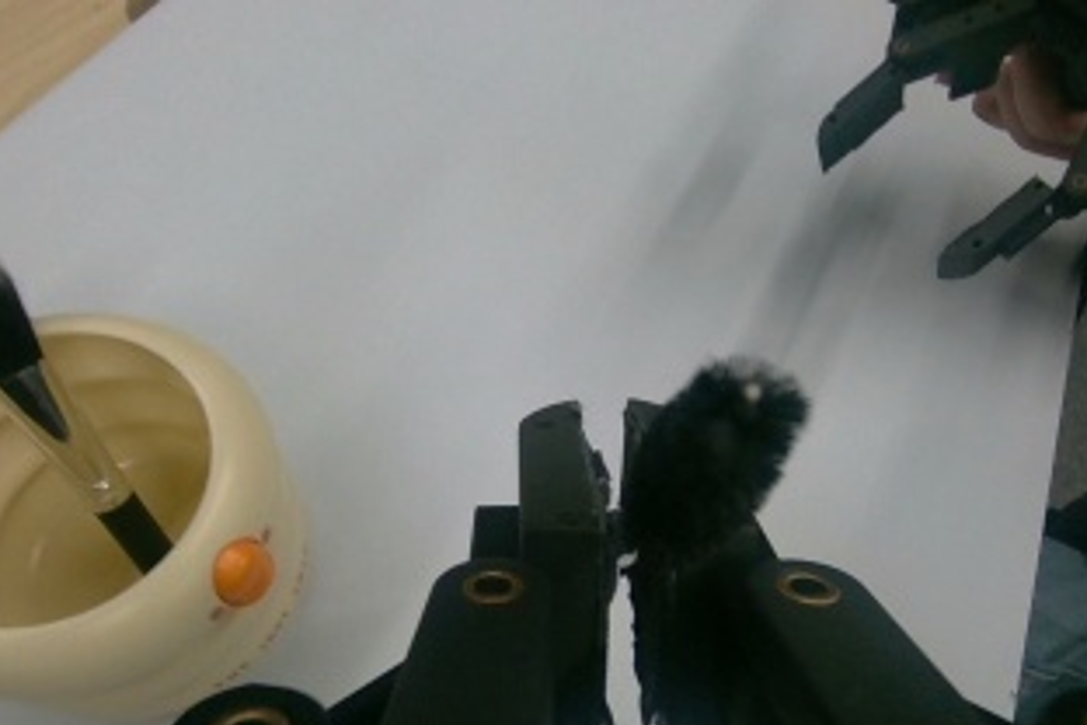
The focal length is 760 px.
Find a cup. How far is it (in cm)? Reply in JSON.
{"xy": [1, 597], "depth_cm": 23.6}
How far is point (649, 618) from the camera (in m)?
0.09
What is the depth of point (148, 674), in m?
0.19
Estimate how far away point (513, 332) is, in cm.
33.8
